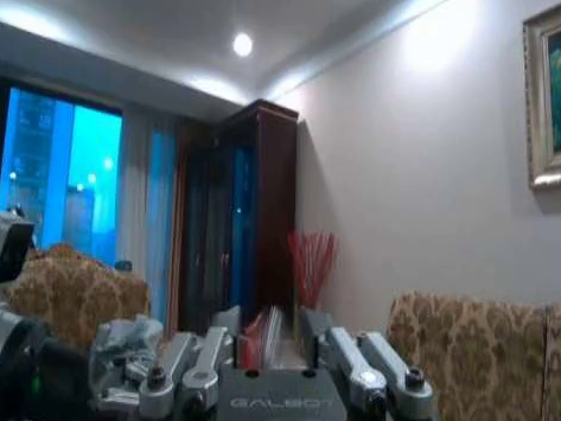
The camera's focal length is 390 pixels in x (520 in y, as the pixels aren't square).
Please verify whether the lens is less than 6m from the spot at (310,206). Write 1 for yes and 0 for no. 1
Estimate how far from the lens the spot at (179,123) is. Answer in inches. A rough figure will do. 180
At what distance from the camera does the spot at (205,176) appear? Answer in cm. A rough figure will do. 399
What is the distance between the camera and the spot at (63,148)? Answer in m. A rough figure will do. 3.91
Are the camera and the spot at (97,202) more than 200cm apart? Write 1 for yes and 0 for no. 1
